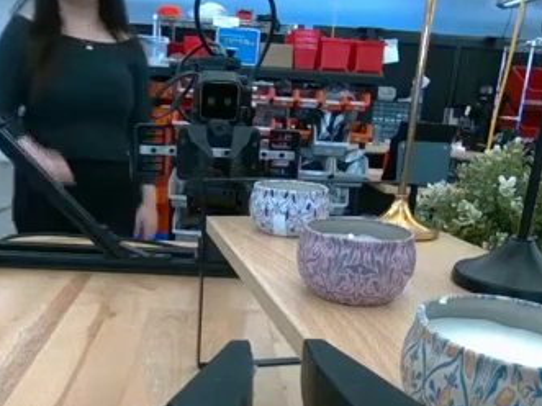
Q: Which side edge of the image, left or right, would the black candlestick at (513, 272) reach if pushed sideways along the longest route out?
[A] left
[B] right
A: [A] left
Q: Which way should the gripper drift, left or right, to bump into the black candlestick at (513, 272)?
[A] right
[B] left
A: [A] right
